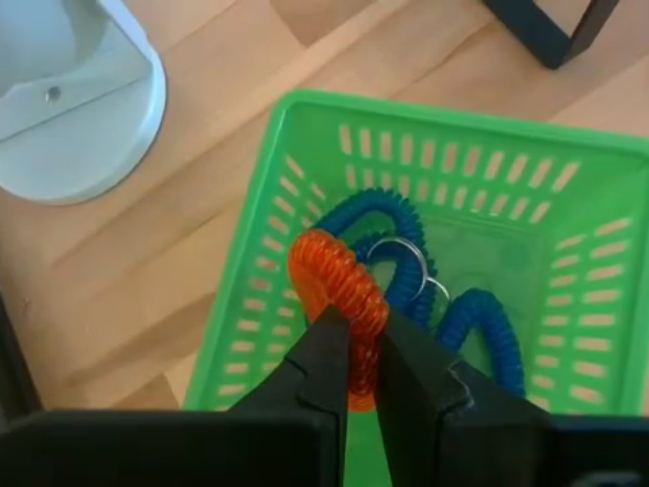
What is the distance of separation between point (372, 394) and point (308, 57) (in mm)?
165

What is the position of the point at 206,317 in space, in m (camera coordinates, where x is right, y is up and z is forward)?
(-0.051, -0.032, 0.188)

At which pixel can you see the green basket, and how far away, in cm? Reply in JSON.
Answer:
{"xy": [583, 149], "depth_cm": 12.1}

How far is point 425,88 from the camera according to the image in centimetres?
19.4

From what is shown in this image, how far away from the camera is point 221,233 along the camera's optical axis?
0.196 meters

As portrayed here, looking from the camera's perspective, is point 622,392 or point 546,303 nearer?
point 622,392

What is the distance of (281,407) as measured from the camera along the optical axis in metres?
0.059

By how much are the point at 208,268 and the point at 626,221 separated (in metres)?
0.154

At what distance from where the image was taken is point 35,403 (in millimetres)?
190

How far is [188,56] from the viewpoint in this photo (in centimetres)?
21.9

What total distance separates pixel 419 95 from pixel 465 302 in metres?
0.092

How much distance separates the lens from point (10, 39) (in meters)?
0.141

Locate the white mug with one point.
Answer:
(29, 81)

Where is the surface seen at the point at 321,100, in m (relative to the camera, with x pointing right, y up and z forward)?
(-0.001, 0.044, 0.136)

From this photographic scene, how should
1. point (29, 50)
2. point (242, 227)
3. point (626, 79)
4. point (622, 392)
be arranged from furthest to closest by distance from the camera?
1. point (626, 79)
2. point (29, 50)
3. point (242, 227)
4. point (622, 392)

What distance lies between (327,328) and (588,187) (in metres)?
0.099

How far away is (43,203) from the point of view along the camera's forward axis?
0.211m

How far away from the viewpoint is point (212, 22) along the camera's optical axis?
8.68 inches

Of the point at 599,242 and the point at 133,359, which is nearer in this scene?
the point at 599,242
